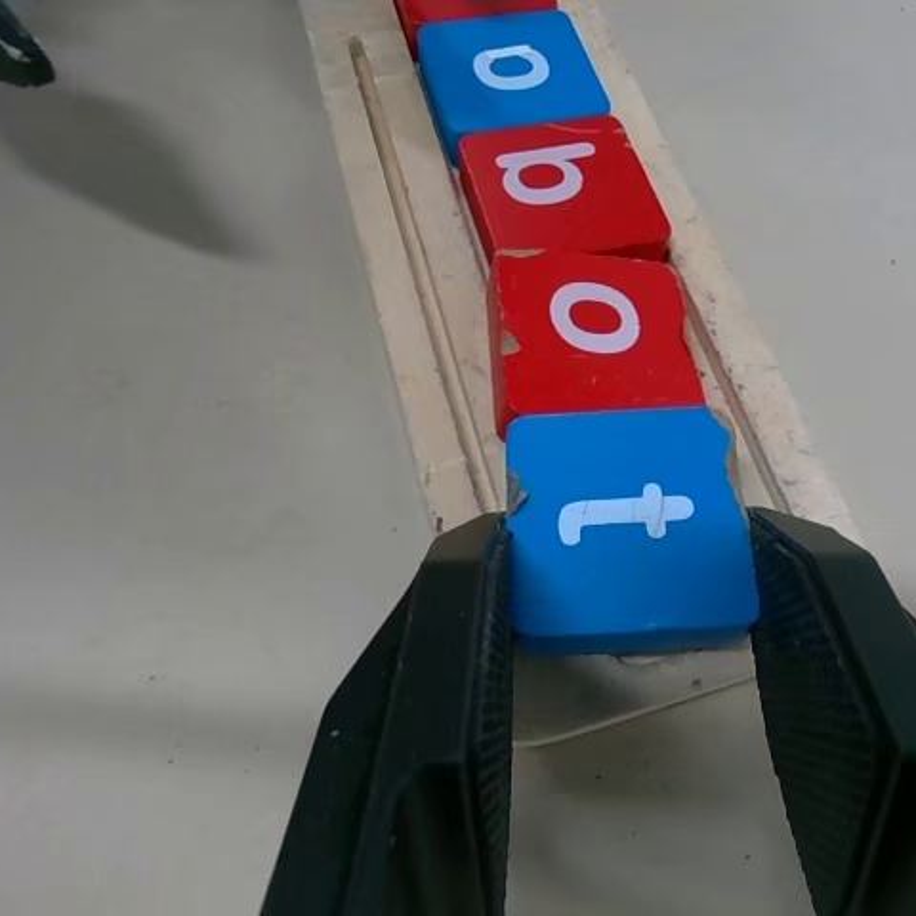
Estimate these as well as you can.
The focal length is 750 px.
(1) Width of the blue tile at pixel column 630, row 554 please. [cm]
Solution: 2.8 cm
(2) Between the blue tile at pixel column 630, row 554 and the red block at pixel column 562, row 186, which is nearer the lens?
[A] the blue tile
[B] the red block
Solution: [A]
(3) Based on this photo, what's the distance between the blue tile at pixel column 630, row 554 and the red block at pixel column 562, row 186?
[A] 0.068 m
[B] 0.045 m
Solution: [A]
